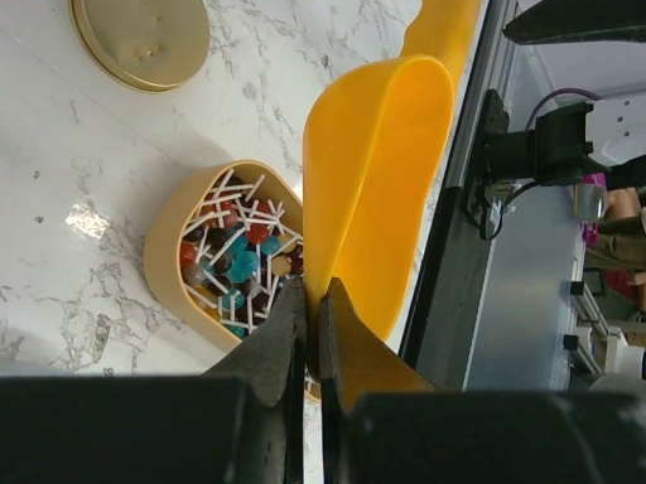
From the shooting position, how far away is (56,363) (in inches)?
10.04

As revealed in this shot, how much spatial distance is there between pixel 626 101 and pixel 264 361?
570mm

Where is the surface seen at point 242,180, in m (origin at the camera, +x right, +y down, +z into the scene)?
(-0.052, -0.040, 0.320)

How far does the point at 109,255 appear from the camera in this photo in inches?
10.89

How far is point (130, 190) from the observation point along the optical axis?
28.6cm

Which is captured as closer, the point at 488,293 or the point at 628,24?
the point at 628,24

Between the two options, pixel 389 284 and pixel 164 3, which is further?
pixel 164 3

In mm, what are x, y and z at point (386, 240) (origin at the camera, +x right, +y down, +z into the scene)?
(23, -1, 182)

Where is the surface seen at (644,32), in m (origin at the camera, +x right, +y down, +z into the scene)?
(0.135, -0.088, 0.204)

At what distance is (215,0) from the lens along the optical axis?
33.1 cm

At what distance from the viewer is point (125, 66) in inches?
10.73

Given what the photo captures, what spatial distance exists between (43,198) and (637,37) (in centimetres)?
28.8

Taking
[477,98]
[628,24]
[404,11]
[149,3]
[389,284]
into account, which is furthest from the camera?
[477,98]

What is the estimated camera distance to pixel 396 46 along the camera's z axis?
1.664 ft

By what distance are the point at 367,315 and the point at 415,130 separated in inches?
3.03

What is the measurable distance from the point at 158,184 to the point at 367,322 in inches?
7.37

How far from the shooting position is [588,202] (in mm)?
963

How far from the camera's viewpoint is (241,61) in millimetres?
349

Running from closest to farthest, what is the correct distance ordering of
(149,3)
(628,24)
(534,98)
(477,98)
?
1. (628,24)
2. (149,3)
3. (477,98)
4. (534,98)

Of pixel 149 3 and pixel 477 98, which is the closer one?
pixel 149 3

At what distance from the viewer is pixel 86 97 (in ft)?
0.872

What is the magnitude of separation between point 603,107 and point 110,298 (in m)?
0.529

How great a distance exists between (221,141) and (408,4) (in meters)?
0.312
